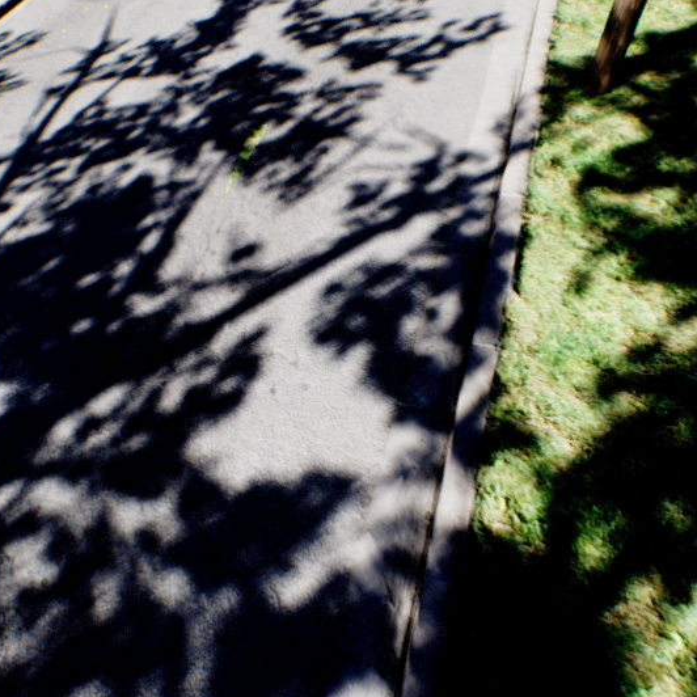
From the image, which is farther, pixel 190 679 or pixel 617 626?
pixel 190 679

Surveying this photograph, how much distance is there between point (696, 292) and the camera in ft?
8.84

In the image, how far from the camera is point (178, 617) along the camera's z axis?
218 centimetres

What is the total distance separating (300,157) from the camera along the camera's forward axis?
13.2 feet

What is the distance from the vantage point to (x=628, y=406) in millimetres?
2391

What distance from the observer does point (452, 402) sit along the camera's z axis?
2635mm

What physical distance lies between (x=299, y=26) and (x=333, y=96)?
172 centimetres

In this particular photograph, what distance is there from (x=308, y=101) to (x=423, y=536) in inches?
171

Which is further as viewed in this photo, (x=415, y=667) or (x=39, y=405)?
(x=39, y=405)

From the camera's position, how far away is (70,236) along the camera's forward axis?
12.6 feet

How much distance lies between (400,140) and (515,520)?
3348mm

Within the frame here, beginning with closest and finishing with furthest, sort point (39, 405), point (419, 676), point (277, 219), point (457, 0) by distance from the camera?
point (419, 676), point (39, 405), point (277, 219), point (457, 0)

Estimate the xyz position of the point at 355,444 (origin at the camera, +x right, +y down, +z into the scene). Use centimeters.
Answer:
(4, 59, 256)

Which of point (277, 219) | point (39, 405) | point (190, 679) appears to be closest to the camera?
point (190, 679)

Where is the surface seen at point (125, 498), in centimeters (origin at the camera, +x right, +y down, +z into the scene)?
(-140, 94, 253)

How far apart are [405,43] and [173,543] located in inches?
213

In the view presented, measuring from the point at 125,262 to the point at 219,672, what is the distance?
10.3 feet

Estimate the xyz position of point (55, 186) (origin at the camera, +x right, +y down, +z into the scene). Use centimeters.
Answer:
(-311, -172, 428)

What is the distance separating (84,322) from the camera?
10.8 ft

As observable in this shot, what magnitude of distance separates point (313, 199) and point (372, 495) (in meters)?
2.56

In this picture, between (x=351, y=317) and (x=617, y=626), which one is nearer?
(x=617, y=626)

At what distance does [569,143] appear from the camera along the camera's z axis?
3496mm

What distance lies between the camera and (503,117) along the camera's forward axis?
3954 mm
